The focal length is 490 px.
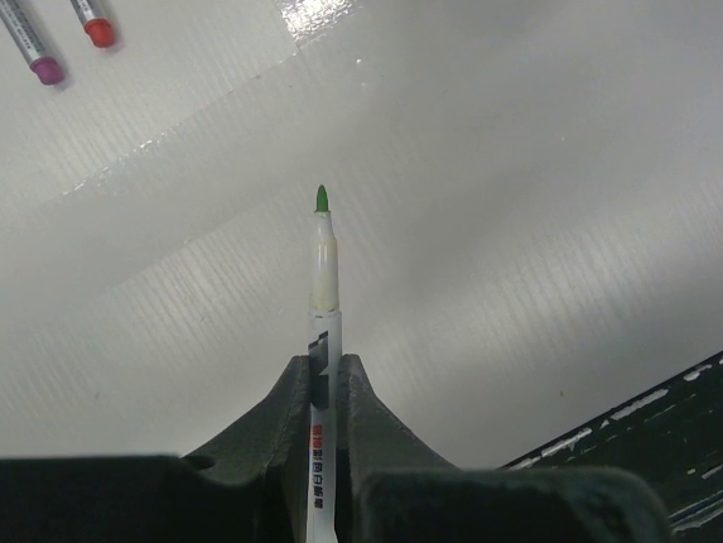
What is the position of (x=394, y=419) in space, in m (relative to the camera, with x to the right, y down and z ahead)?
(0.006, 0.029, 0.095)

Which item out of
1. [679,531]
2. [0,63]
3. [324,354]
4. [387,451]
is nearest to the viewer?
[387,451]

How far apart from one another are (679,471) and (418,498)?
0.856 ft

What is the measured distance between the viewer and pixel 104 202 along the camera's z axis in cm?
21.8

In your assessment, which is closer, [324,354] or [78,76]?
[324,354]

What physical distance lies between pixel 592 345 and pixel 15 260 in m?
0.269

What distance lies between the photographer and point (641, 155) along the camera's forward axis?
219mm

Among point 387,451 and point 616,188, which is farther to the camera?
point 616,188

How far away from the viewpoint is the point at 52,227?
8.63 inches

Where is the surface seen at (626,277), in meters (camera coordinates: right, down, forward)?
(0.121, 0.003, 0.224)

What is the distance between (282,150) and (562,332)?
0.152 meters

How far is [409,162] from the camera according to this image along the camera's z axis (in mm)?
218

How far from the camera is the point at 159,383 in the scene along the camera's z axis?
227 mm

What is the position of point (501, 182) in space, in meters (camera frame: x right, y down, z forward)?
(0.062, -0.039, 0.219)

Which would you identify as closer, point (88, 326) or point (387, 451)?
point (387, 451)

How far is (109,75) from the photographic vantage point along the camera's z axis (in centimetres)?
21.3

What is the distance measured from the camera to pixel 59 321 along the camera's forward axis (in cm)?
22.4

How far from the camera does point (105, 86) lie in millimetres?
213

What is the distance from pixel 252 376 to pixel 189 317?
4.0 centimetres

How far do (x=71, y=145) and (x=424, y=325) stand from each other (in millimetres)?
178

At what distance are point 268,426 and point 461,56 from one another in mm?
183

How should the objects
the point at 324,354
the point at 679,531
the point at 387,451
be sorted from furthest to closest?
1. the point at 679,531
2. the point at 324,354
3. the point at 387,451

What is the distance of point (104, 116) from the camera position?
0.704 feet
